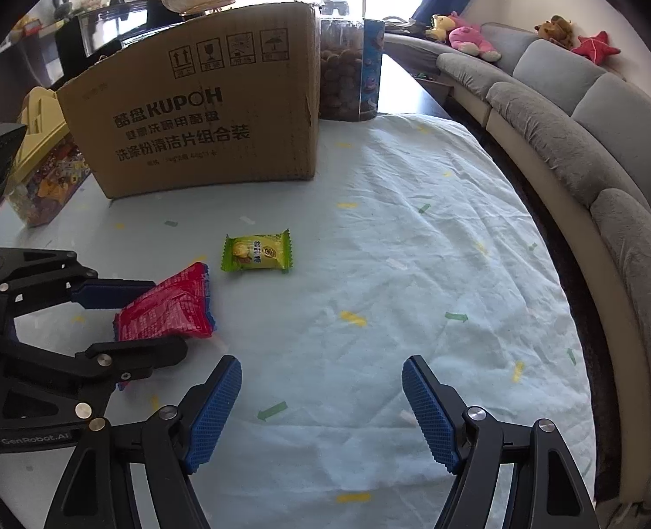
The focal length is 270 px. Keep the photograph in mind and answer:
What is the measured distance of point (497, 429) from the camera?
5.8 cm

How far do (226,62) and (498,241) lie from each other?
0.238 metres

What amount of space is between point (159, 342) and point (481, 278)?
0.647 feet

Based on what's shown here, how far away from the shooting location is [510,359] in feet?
0.418

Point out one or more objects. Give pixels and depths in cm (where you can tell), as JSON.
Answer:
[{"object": "snack container", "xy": [44, 177]}, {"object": "grey sofa", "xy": [580, 129]}, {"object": "pale blue cloth-covered table", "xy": [405, 255], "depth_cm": 17.4}, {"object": "large KUPOH cardboard box", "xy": [201, 120], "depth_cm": 16.4}, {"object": "clear snack jar", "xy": [349, 68]}]

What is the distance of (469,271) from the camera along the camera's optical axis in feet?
0.546

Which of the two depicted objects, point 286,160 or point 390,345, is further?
point 286,160

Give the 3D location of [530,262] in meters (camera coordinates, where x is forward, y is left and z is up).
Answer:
(0.172, -0.166, 0.005)

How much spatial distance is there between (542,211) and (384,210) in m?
1.010

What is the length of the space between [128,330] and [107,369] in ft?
0.153

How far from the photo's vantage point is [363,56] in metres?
0.236

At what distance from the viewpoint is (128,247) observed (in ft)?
0.589

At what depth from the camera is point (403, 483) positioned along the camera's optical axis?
0.301ft

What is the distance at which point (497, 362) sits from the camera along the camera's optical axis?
0.127 m

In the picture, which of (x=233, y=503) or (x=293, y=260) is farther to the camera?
(x=293, y=260)

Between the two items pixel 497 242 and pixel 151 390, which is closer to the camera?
pixel 151 390

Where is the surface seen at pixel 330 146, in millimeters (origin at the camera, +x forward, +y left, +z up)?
(258, -5, 122)

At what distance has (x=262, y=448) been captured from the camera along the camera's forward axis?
10.3 centimetres
